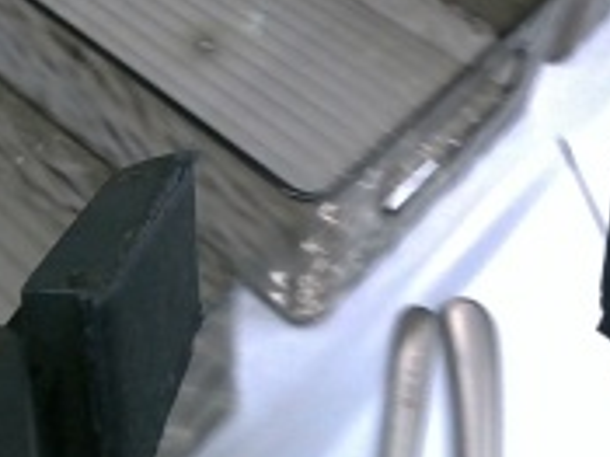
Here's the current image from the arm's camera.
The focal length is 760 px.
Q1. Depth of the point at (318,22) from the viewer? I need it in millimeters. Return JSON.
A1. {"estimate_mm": 352}

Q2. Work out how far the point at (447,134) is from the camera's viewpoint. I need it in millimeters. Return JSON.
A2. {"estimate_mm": 260}

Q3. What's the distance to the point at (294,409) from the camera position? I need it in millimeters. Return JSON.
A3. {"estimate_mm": 250}

